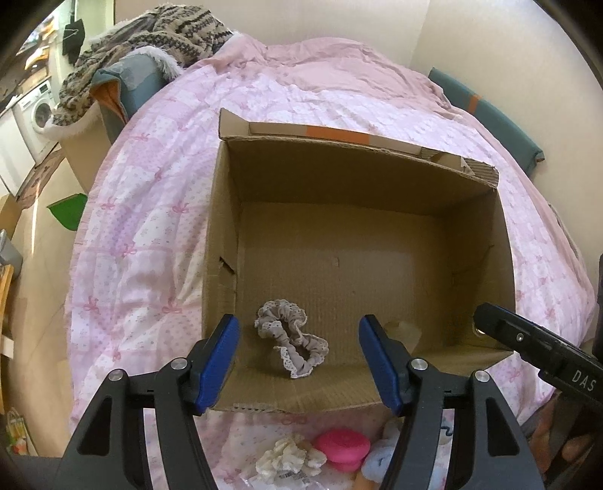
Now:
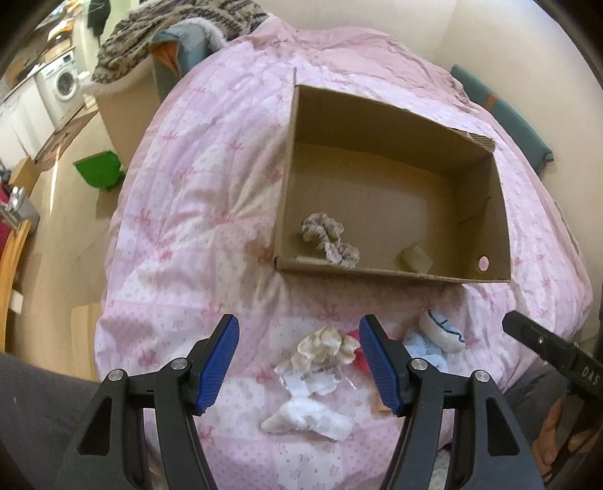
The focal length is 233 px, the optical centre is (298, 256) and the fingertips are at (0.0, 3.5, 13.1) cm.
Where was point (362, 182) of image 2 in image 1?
[329, 245]
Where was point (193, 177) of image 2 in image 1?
[134, 256]
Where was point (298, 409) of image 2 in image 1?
out of view
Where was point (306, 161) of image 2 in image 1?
[257, 227]
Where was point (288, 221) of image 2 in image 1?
[240, 312]
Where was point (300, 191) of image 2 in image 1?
[252, 270]
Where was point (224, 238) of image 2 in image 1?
[169, 338]
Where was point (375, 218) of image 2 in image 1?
[348, 293]
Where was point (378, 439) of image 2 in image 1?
out of view
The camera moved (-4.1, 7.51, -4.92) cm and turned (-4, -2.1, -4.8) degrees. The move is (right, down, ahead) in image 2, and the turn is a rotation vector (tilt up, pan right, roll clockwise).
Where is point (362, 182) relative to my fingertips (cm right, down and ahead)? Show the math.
Same point in image 1: (329, 245)
Lens distortion: too large to triangulate
Depth by eye ≈ 29.1 cm
Right of the camera ≈ 8.5 cm
Down from the camera ≈ -9.9 cm
From the fingertips = (right, down, depth) - fingertips = (8.5, -9.9, 29.1) - (0.0, 3.5, 13.1) = (8.5, -13.4, 16.0) cm
Between the fingers? no
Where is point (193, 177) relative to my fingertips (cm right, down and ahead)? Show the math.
Same point in image 1: (134, 256)
Lens distortion: too large to triangulate
Depth by eye ≈ 27.8 cm
Right of the camera ≈ -14.2 cm
Down from the camera ≈ -10.6 cm
From the fingertips = (right, down, depth) - fingertips = (-14.2, -10.6, 27.8) - (0.0, 3.5, 13.1) = (-14.2, -14.1, 14.7) cm
Between the fingers? no
